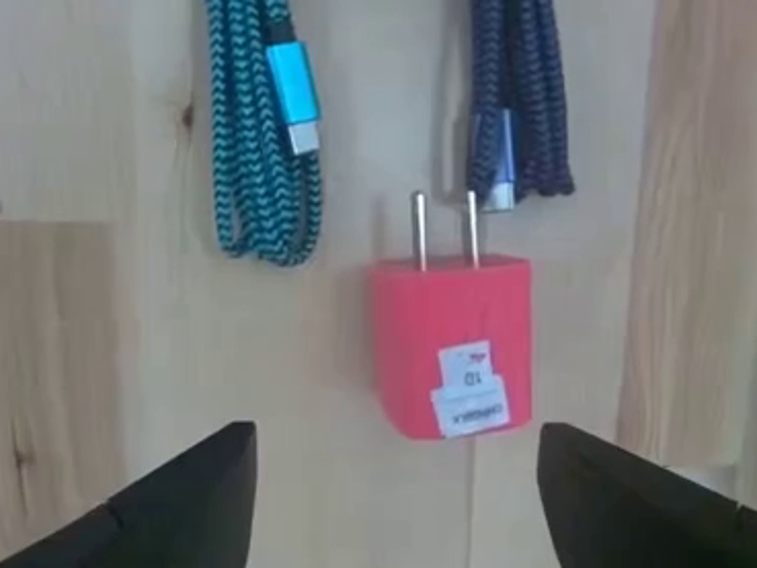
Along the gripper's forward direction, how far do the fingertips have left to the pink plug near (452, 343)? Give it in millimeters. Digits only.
39
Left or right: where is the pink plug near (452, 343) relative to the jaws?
right
